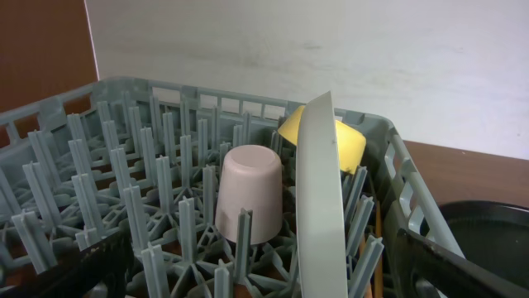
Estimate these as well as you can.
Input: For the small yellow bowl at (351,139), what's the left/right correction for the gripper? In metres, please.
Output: right: 0.102
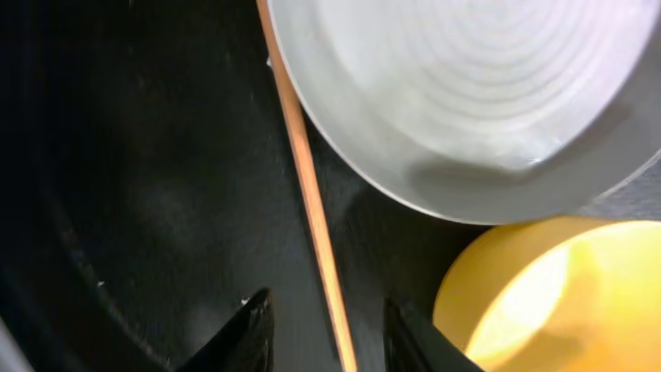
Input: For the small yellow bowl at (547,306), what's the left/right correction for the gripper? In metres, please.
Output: right: 0.115
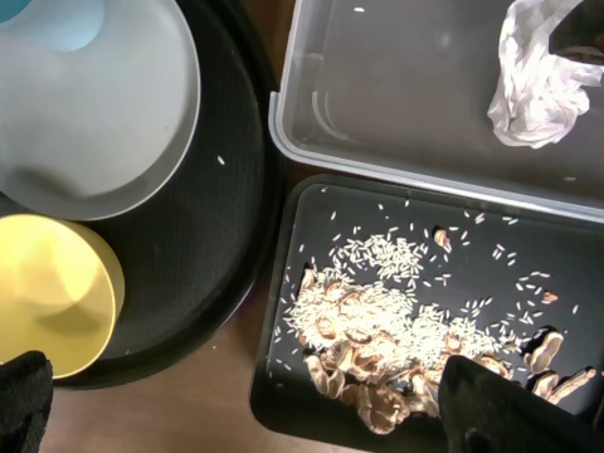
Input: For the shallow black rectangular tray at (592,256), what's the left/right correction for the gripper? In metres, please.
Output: right: 0.243
